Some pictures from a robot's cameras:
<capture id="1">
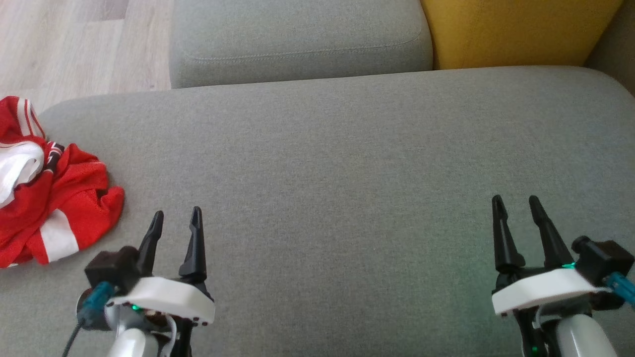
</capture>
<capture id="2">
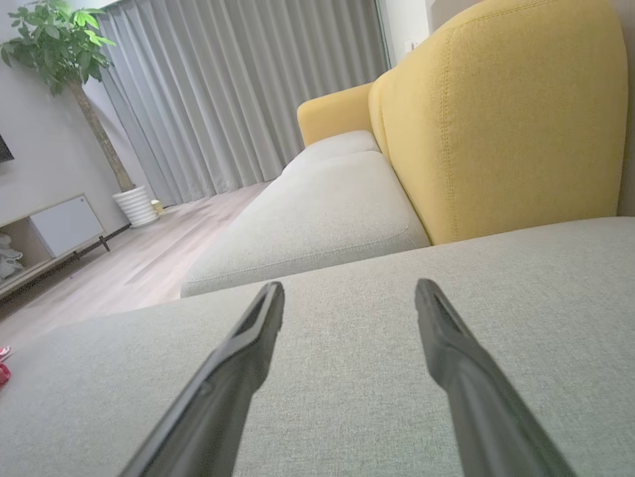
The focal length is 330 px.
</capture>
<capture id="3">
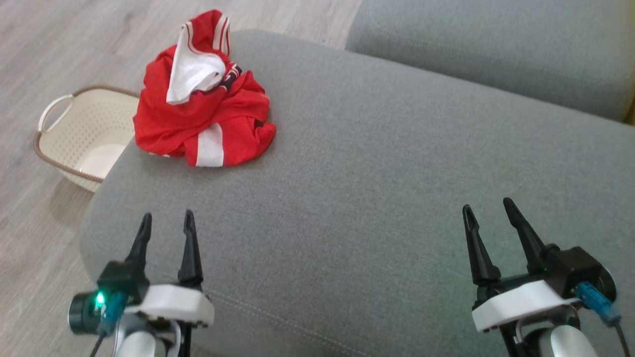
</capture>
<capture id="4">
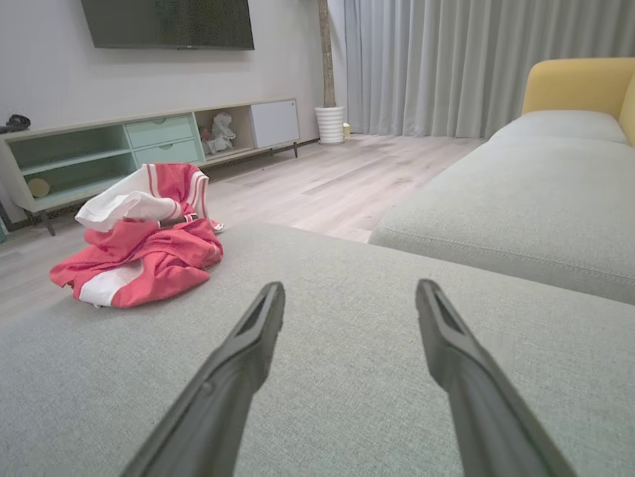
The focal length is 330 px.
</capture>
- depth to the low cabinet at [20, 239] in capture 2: 2.34 meters
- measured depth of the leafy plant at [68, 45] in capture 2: 2.97 meters
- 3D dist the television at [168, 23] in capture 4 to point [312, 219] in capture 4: 1.76 meters
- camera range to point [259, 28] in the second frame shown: 3.45 meters
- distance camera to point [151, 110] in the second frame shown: 3.85 meters
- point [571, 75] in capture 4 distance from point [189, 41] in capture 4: 2.64 meters
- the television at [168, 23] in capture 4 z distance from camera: 2.31 meters
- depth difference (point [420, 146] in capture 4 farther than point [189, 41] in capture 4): 0.74 meters
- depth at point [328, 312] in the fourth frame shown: 0.33 meters
